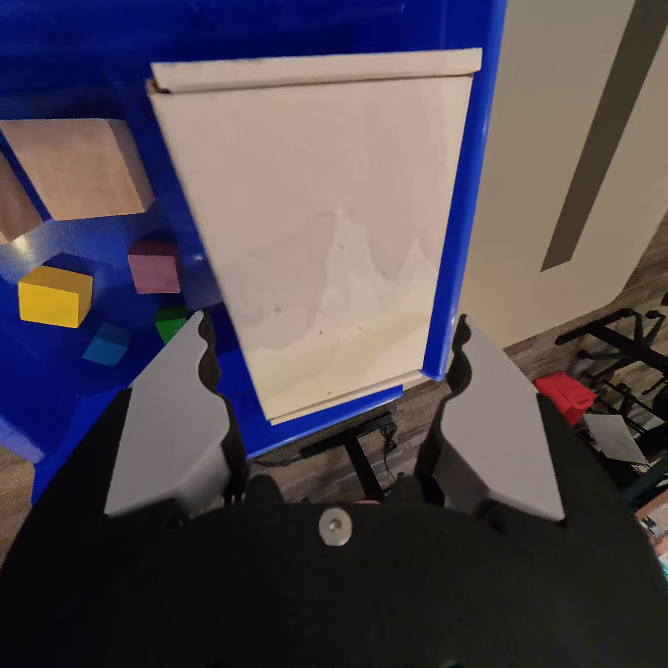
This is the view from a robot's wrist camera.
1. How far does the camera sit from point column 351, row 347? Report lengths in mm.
153 millimetres
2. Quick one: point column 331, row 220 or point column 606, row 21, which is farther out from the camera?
Point column 606, row 21
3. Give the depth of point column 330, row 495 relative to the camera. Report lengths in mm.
2024 millimetres
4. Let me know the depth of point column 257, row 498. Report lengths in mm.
57 millimetres
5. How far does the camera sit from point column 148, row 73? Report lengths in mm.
138 millimetres
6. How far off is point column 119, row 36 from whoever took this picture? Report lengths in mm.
105 millimetres
